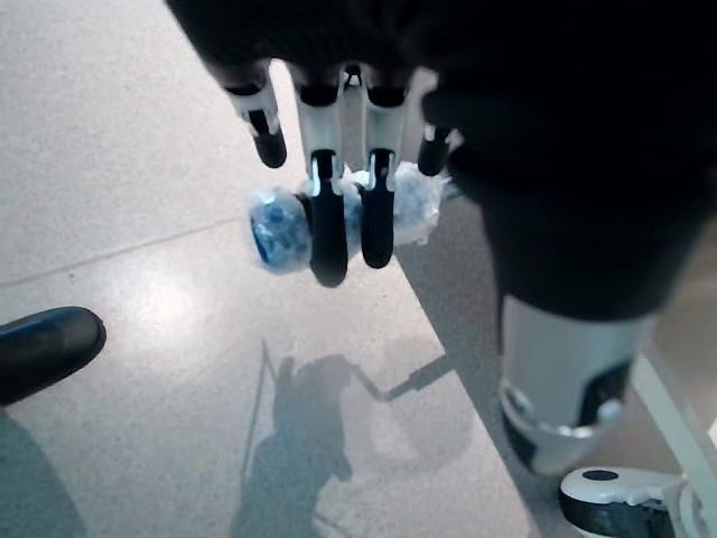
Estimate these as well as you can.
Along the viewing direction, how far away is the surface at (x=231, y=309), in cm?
Roughly 46.9 cm from the viewpoint.
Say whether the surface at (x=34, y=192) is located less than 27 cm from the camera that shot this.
No.
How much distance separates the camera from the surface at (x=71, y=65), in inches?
It's 20.9 in away.
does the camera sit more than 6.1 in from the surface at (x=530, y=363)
No.
